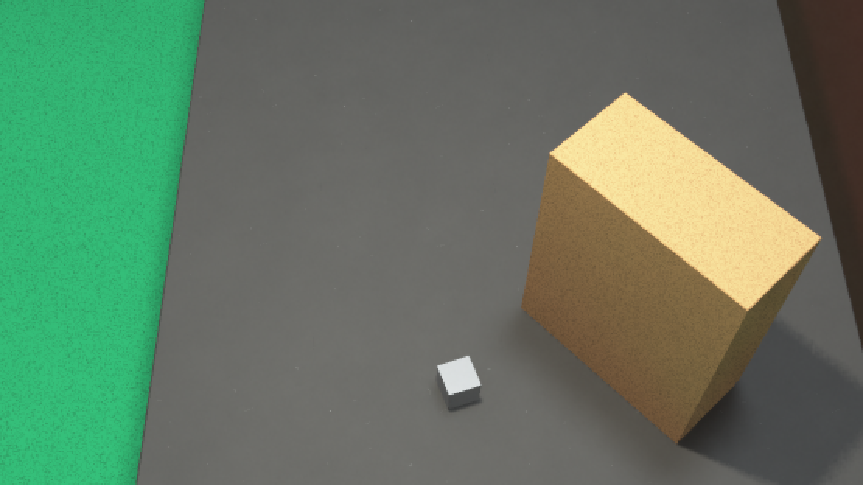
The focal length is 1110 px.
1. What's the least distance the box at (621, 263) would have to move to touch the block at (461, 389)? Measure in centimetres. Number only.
8.3
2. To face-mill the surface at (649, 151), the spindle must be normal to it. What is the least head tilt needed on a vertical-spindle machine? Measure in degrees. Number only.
0
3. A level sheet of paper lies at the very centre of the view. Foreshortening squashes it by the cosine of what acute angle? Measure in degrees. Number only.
33
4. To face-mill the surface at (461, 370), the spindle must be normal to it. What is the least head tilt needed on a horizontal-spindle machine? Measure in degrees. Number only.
90
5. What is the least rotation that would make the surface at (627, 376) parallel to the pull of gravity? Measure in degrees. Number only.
0
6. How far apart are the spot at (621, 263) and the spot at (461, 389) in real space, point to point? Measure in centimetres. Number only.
19.5
